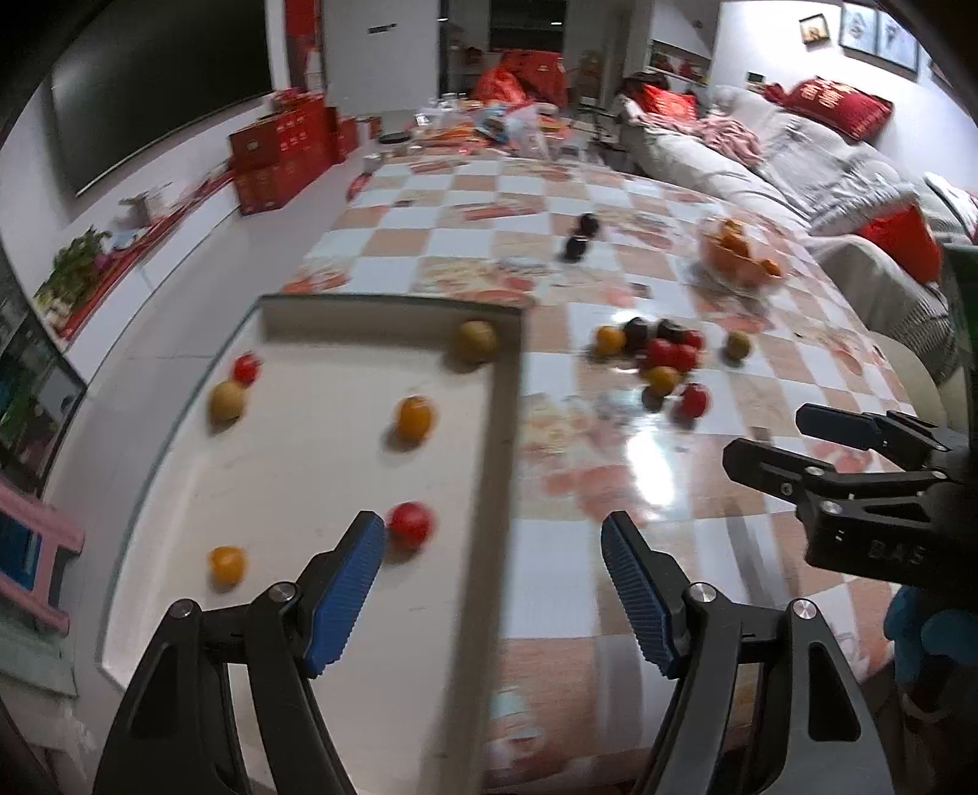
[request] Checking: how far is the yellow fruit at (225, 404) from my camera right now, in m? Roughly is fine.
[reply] ~0.20 m
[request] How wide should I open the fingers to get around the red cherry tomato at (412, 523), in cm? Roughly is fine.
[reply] ~2 cm
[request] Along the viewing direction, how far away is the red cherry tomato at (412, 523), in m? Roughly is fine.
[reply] ~0.16 m
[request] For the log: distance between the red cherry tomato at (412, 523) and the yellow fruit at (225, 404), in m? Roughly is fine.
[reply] ~0.15 m
